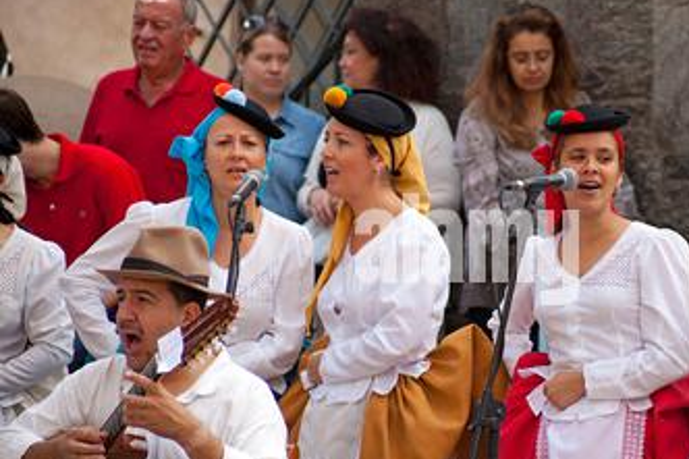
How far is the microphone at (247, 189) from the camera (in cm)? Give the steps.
Opposite edges: (257, 169), (237, 204)
Actual span across the view ≈ 11.8 cm
Apparent span = √((257 − 237)² + (204 − 169)²) = 40 px
Focal length ≈ 3990 px
Distance = focal length × actual span / apparent span = 3990 × 11.8 / 40 = 1177.0 cm
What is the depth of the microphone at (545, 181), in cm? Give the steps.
Opposite edges: (505, 185), (578, 182)
Actual span across the view ≈ 20.5 cm
Apparent span = √((578 − 505)² + (185 − 182)²) = 73 px
Distance = focal length × actual span / apparent span = 3990 × 20.5 / 73 = 1120.5 cm
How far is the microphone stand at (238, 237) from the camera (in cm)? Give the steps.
Opposite edges: (240, 198), (235, 298)
Actual span across the view ≈ 28.4 cm
Apparent span = √((240 − 235)² + (298 − 198)²) = 100 px
Distance = focal length × actual span / apparent span = 3990 × 28.4 / 100 = 1133.2 cm
